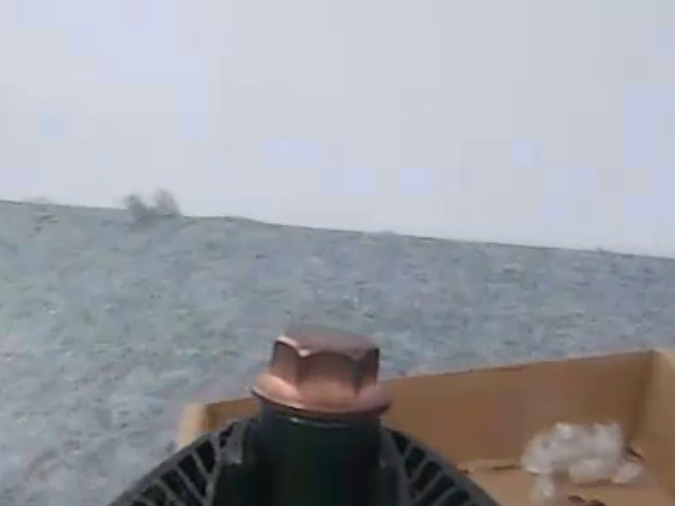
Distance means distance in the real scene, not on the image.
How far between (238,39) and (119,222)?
14.3cm

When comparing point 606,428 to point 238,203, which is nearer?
point 606,428

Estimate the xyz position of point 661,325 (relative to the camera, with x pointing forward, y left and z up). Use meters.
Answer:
(0.321, -0.132, -0.029)

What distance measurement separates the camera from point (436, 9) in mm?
380

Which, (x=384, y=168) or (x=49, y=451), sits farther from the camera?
(x=384, y=168)

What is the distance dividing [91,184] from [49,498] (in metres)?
0.280

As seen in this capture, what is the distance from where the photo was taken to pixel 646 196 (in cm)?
37.5

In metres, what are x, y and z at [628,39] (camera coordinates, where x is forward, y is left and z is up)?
(0.353, -0.129, 0.095)

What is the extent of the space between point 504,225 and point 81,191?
0.276 m

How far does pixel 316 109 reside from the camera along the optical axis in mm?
425

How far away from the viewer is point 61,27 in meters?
0.463

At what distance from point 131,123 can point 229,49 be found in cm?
8.6

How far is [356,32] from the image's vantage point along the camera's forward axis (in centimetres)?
39.9

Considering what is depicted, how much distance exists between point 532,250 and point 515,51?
98 mm

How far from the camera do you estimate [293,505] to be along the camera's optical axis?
11.5cm

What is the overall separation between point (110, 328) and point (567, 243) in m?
0.227

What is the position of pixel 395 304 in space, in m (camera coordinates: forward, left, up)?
(0.361, -0.026, -0.024)

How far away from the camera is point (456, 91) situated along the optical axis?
0.392 m

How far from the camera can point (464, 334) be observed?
0.330 metres

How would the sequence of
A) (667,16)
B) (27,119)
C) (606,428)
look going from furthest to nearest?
(27,119) → (667,16) → (606,428)

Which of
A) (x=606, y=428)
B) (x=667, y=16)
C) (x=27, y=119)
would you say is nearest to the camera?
(x=606, y=428)

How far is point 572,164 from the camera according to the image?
38.4cm

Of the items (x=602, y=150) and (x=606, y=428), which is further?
(x=602, y=150)
